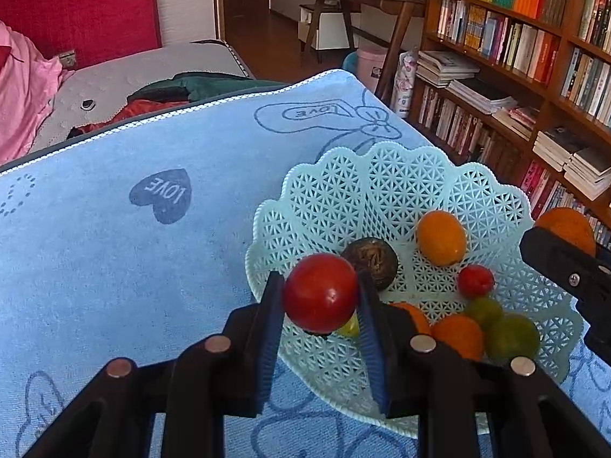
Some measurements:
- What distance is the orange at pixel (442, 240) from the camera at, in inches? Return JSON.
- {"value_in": 8.8}
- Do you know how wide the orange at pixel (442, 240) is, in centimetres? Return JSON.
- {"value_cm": 3.6}
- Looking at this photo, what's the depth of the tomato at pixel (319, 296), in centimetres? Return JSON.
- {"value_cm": 10.6}
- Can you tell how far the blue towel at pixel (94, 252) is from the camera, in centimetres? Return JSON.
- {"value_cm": 22.7}
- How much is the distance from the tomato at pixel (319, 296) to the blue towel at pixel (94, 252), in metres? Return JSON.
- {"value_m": 0.223}
